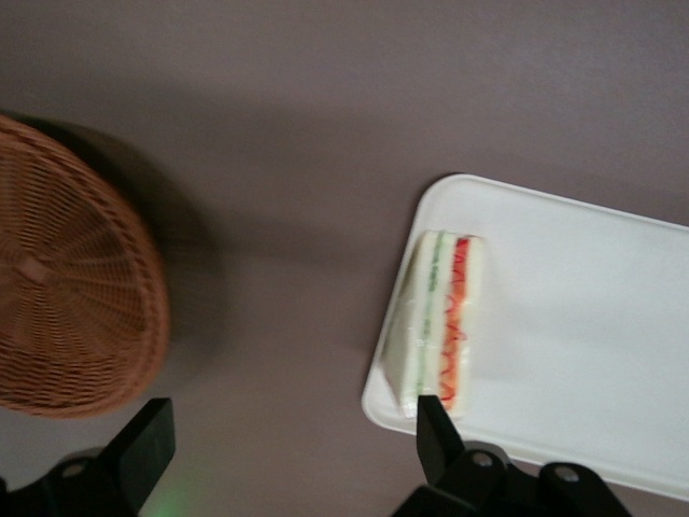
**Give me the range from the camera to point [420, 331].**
32.0 centimetres

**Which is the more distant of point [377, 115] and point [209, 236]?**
point [209, 236]

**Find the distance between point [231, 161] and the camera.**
34.6 centimetres

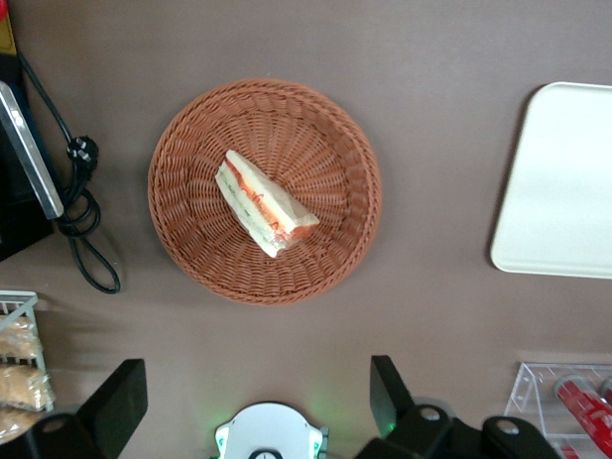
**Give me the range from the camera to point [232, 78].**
48.7 centimetres

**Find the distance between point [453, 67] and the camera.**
48.2 centimetres

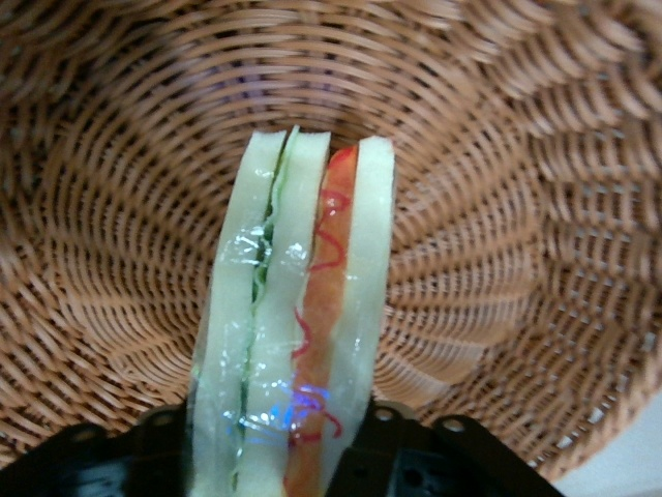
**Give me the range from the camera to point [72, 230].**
16.2 centimetres

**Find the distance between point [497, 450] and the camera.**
10.0 centimetres

